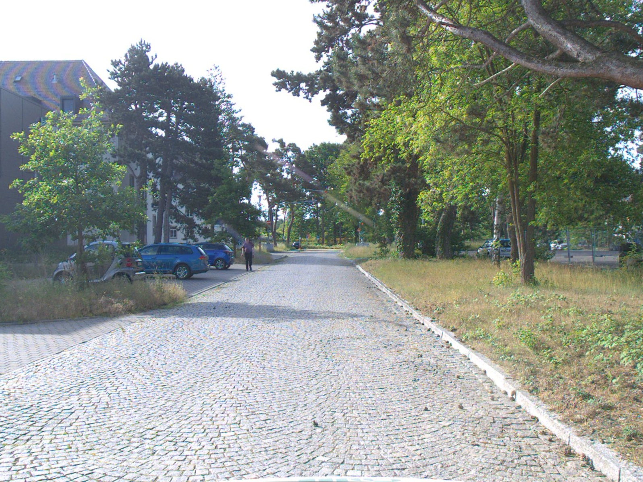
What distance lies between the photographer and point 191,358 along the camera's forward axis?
338 inches

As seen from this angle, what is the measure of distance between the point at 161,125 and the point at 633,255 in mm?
40581

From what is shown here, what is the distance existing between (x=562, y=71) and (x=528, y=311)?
12.4ft

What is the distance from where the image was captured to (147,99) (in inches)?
2092

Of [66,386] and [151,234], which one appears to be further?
[151,234]

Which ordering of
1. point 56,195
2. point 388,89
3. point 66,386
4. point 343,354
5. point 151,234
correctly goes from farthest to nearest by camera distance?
1. point 151,234
2. point 56,195
3. point 388,89
4. point 343,354
5. point 66,386

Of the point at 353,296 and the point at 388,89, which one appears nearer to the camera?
the point at 388,89

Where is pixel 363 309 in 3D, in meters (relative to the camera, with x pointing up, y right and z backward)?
(-1.50, 0.98, -15.06)

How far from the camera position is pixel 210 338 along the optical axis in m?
10.4

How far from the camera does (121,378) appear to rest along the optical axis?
7298 millimetres

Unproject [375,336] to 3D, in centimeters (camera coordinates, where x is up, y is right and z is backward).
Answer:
(-149, 88, -1063)

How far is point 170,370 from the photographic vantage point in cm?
769

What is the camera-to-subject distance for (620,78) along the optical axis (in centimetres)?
932

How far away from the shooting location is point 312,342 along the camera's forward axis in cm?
993

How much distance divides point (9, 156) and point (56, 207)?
25.8m

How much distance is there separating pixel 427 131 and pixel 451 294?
12.2 ft

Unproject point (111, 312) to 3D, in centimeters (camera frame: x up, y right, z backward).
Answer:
(-150, -461, -1421)

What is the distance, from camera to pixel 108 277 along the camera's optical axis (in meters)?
18.2

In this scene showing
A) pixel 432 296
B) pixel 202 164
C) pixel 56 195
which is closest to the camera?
pixel 432 296

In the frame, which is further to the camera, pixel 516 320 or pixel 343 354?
pixel 516 320

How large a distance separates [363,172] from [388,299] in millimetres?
19076

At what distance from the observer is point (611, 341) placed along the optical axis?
300 inches

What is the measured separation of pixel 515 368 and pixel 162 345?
510 centimetres
